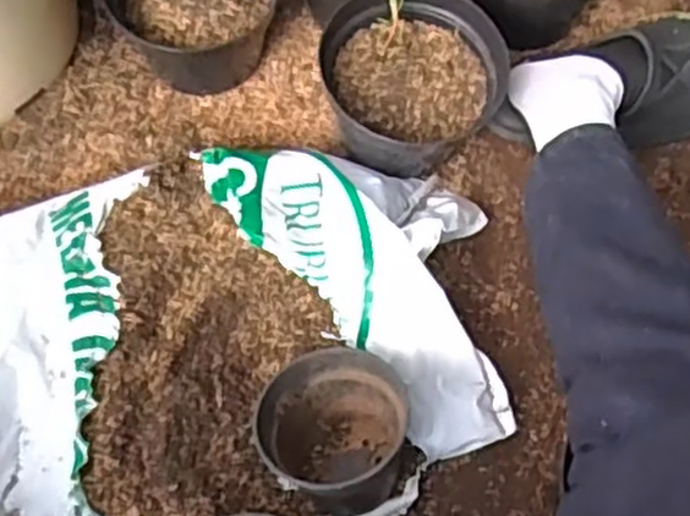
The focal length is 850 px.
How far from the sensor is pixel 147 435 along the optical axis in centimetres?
71.0

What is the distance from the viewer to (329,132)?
34.98 inches

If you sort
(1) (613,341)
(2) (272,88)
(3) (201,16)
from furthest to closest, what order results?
(2) (272,88) → (3) (201,16) → (1) (613,341)

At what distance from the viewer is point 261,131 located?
0.892 m

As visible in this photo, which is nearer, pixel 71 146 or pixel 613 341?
pixel 613 341

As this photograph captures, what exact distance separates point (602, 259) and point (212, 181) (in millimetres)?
374

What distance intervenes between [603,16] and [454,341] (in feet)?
1.448

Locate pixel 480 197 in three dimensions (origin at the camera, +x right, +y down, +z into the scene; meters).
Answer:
(0.139, -0.062, 0.870)

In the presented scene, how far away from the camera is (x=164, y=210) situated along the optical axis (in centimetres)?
79.4

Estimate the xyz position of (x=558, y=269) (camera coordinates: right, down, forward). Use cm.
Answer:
(16.9, 0.9, 67.1)

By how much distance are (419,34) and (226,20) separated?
18.8 centimetres

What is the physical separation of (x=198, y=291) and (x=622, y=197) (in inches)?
14.73

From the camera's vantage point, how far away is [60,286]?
2.500ft

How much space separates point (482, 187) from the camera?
872 mm

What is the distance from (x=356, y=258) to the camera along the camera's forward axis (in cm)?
73.6

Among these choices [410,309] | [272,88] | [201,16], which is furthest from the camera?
[272,88]

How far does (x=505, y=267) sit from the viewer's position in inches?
33.22

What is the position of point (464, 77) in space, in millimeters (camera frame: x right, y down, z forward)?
(115, -174, 815)

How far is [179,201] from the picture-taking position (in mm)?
802

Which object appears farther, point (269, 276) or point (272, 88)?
point (272, 88)

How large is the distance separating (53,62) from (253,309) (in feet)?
1.164

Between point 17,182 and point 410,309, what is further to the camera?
point 17,182

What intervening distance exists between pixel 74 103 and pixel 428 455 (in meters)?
0.517
